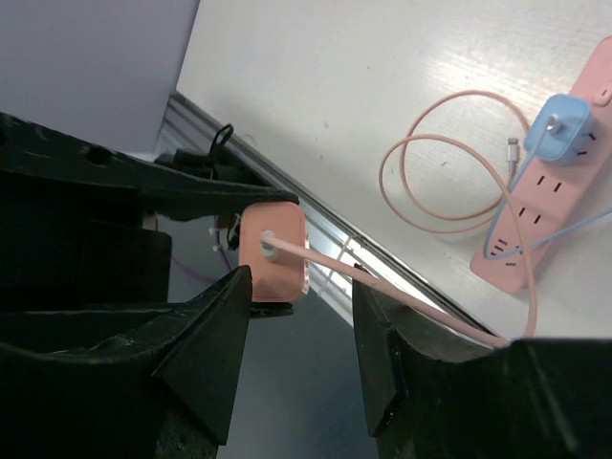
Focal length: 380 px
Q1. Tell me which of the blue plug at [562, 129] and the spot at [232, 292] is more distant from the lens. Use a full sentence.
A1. Of the blue plug at [562, 129] and the spot at [232, 292], the one sitting further away is the blue plug at [562, 129].

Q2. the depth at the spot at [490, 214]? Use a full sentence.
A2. The spot at [490, 214] has a depth from the camera of 13.5 inches.

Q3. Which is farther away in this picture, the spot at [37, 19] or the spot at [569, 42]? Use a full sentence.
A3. Comparing the spot at [37, 19] with the spot at [569, 42], the object at greater depth is the spot at [37, 19].

